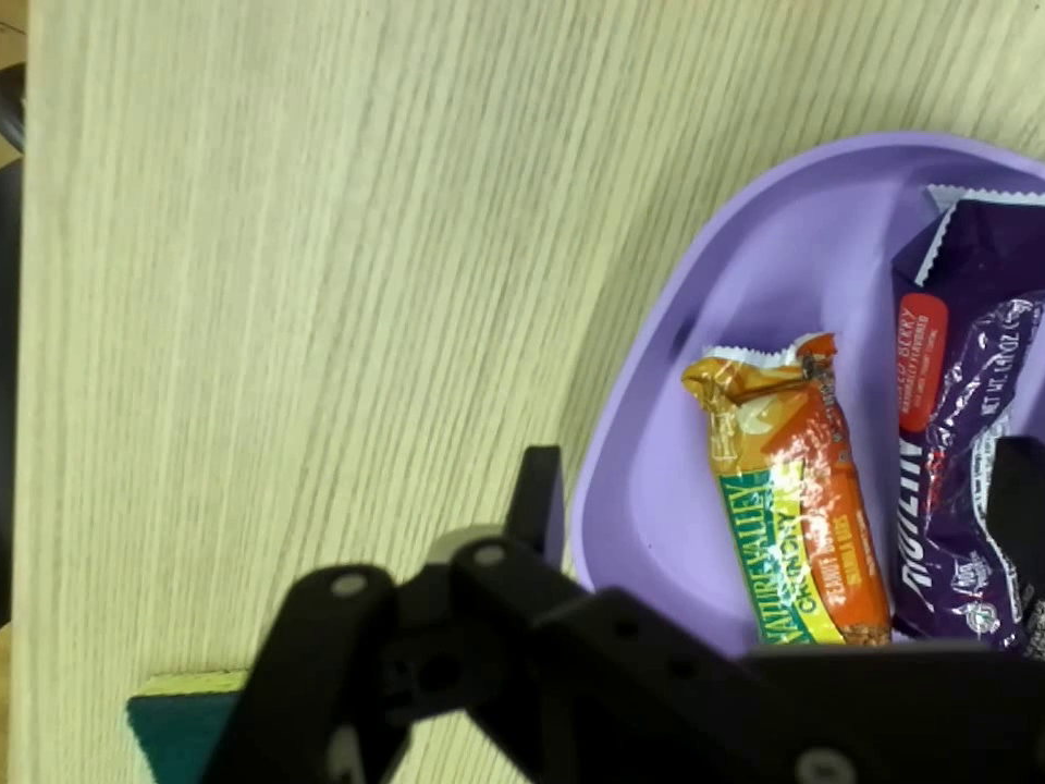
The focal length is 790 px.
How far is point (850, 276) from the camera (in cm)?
23.3
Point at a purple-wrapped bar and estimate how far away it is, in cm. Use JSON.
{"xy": [975, 270], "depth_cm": 19.9}
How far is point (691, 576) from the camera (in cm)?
27.3
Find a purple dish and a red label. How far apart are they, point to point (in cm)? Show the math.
Purple dish: at (816, 224), depth ≈ 22.8 cm
Red label: at (922, 317), depth ≈ 21.1 cm
Offset in the image plane ≈ 3.7 cm
Depth offset = 22.8 - 21.1 = 1.7 cm
Total distance = √(offset in the image plane² + depth offset²) = √(3.7² + 1.7²) = 4.1 cm
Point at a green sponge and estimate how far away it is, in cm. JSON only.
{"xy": [182, 703], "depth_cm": 29.2}
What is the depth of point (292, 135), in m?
0.233
